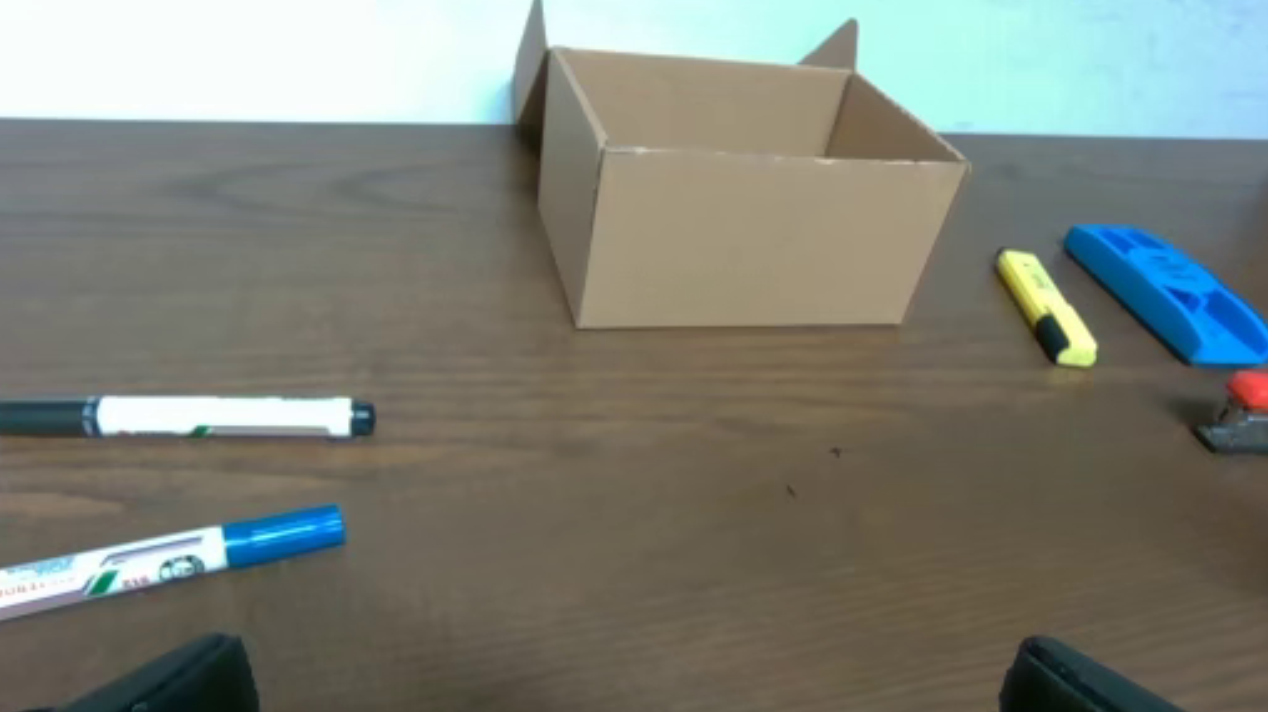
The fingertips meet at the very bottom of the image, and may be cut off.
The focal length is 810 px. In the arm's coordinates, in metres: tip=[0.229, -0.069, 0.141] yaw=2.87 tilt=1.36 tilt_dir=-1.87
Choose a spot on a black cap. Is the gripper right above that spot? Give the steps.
Black cap: at (13, 416)
Going straight down, the gripper lands: below the picture
Gap right in the picture ≈ -0.210 m
Gap up in the picture ≈ 0.176 m
Picture right, in the arm's axes = (cos(yaw), sin(yaw)) = (cos(2.87), sin(2.87)) = (-0.963, 0.268)
Picture up, in the arm's axes = (-sin(yaw), cos(yaw)) = (-0.268, -0.963)
Move = gap right × picture right + gap up × picture up = -0.210 × (-0.963, 0.268) + 0.176 × (-0.268, -0.963) = (0.155, -0.226) m
New position = tip + move = (0.229, -0.069) + (0.155, -0.226) = (0.384, -0.295) m
Length of the move = √(0.155² + (-0.226)²) = 0.274 m
Lined up (within 0.02 m)? 0.274 ≥ 0.02, so no
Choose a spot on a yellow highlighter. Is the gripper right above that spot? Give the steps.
Yellow highlighter: at (1067, 342)
Going straight down, the gripper lands: below the picture
Gap right in the picture ≈ 0.271 m
Gap up in the picture ≈ 0.318 m
Picture right, in the arm's axes = (cos(yaw), sin(yaw)) = (cos(2.87), sin(2.87)) = (-0.963, 0.268)
Picture up, in the arm's axes = (-sin(yaw), cos(yaw)) = (-0.268, -0.963)
Move = gap right × picture right + gap up × picture up = 0.271 × (-0.963, 0.268) + 0.318 × (-0.268, -0.963) = (-0.346, -0.234) m
New position = tip + move = (0.229, -0.069) + (-0.346, -0.234) = (-0.117, -0.303) m
Length of the move = √((-0.346)² + (-0.234)²) = 0.418 m
Lined up (within 0.02 m)? 0.418 ≥ 0.02, so no
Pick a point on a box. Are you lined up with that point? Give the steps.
Box: at (751, 185)
Going straight down, the gripper lands: below the picture
Gap right in the picture ≈ 0.070 m
Gap up in the picture ≈ 0.302 m
Picture right, in the arm's axes = (cos(yaw), sin(yaw)) = (cos(2.87), sin(2.87)) = (-0.963, 0.268)
Picture up, in the arm's axes = (-sin(yaw), cos(yaw)) = (-0.268, -0.963)
Move = gap right × picture right + gap up × picture up = 0.070 × (-0.963, 0.268) + 0.302 × (-0.268, -0.963) = (-0.148, -0.272) m
New position = tip + move = (0.229, -0.069) + (-0.148, -0.272) = (0.081, -0.341) m
Length of the move = √((-0.148)² + (-0.272)²) = 0.310 m
Lined up (within 0.02 m)? 0.310 ≥ 0.02, so no
